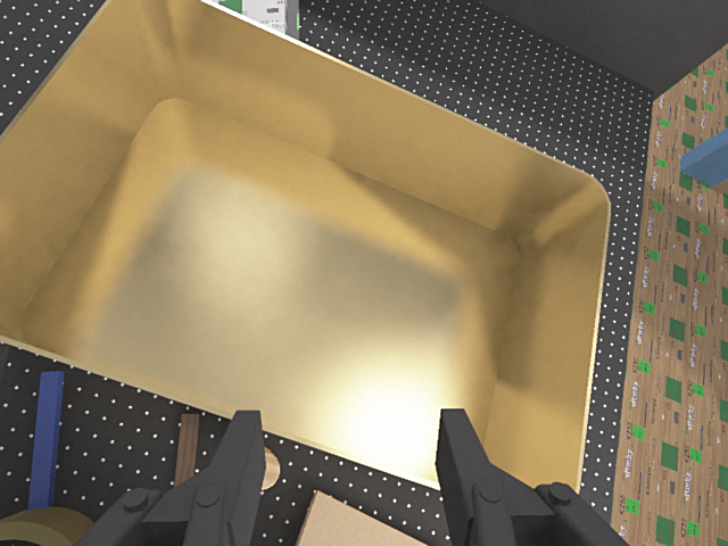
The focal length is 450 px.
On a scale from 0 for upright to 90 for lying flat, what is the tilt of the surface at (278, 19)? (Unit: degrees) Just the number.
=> 78
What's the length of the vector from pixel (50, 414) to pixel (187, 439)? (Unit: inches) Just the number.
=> 4
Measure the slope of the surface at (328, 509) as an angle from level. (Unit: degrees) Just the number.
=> 25
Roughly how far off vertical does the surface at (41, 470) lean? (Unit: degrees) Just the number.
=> 90
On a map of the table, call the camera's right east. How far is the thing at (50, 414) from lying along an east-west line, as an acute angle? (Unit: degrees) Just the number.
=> 84
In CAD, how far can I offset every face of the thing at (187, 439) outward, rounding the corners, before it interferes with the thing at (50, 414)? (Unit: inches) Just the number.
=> 3
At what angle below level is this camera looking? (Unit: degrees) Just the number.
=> 67
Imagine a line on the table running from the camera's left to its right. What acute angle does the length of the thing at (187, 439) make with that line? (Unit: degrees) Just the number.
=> 89
